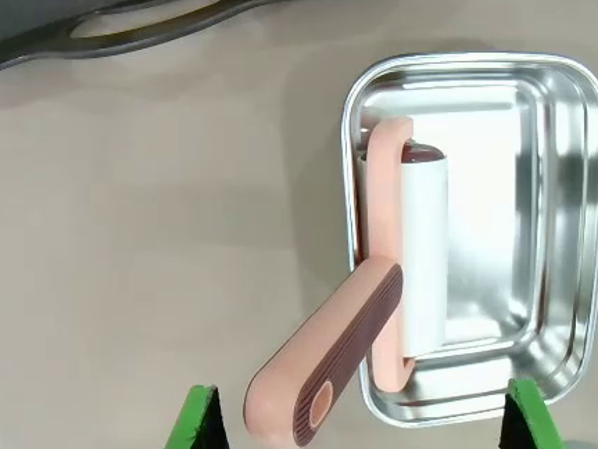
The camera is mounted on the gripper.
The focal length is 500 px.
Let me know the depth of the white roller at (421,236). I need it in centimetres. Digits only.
22.5
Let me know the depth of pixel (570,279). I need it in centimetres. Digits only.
24.7
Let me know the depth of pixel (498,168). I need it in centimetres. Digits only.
26.5
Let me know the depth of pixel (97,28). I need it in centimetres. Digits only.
24.6
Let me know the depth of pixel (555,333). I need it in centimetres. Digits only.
26.4
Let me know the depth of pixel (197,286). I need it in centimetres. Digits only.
28.4
